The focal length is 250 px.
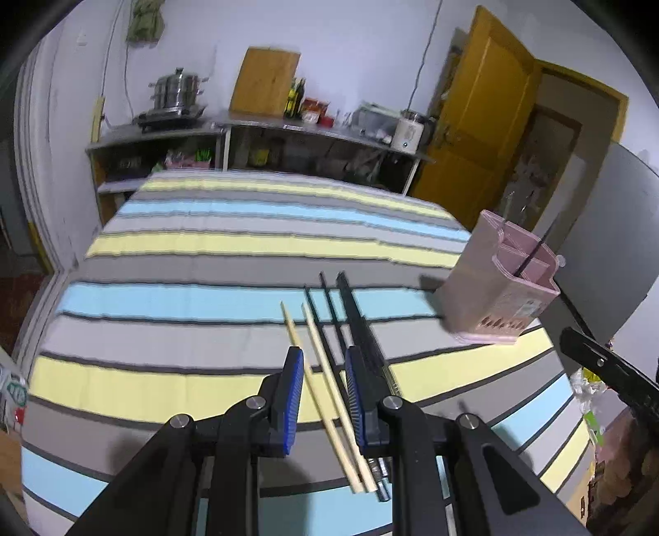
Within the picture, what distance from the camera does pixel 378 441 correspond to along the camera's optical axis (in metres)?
0.065

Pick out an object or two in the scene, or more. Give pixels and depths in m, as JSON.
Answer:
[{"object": "chopsticks", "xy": [330, 371], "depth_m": 0.222}, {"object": "striped cloth", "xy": [185, 297], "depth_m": 0.238}]

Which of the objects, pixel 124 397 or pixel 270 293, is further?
pixel 270 293

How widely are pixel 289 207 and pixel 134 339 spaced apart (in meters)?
0.326

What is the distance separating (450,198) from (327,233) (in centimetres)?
159.9

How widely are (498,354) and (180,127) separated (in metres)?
1.326

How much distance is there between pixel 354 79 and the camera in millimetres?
1178

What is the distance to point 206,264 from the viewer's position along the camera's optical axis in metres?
0.279

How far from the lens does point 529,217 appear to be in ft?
9.396

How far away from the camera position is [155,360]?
181 mm

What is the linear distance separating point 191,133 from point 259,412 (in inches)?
46.15

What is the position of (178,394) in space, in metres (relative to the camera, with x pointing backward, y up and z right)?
(-0.169, -0.087, -0.121)

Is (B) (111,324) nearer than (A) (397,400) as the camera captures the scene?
No

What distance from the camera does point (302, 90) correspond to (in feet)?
3.762

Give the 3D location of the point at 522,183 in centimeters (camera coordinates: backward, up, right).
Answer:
(-267.3, 155.8, 291.2)

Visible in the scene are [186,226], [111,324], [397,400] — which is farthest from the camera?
[186,226]

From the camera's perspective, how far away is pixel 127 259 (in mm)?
247

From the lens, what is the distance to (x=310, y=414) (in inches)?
7.45
